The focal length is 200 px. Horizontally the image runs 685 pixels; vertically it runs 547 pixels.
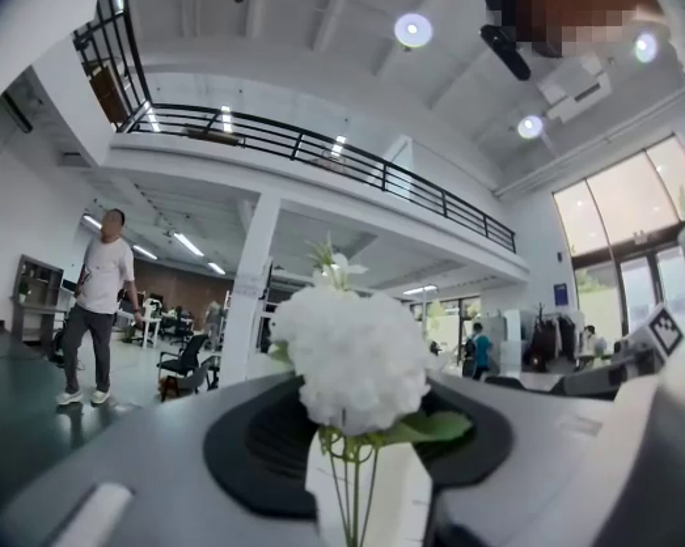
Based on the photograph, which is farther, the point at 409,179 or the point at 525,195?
the point at 525,195

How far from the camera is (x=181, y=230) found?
345.6cm

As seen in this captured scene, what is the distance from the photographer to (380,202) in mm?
2327

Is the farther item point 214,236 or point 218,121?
point 214,236

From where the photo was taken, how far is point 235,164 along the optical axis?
73.92 inches

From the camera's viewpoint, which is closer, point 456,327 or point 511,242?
point 511,242

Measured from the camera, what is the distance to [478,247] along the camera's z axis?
299.0cm

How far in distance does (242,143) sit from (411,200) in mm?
2705

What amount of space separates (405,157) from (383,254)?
2.114 m

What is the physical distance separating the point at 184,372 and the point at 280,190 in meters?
2.694

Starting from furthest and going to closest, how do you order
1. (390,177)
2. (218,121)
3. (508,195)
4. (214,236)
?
(508,195) > (214,236) > (390,177) > (218,121)

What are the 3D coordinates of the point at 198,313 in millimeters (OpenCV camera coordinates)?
(-4260, 1168, 5107)

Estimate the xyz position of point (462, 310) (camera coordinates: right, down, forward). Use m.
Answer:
(3.716, 1.165, 5.424)

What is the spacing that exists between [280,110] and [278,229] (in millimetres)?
3643

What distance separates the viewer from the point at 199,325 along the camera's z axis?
5078 millimetres

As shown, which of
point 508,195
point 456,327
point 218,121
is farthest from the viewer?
point 456,327

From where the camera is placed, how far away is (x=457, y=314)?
5580 millimetres

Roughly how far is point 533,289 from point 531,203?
2.206m

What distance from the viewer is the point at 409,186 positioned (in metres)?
3.122

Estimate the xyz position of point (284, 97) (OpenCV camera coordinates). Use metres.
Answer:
(-1.475, -4.315, 3.818)

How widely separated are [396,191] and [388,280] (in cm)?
289.1

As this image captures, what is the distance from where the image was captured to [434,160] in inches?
142.01

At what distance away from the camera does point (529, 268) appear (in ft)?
11.426
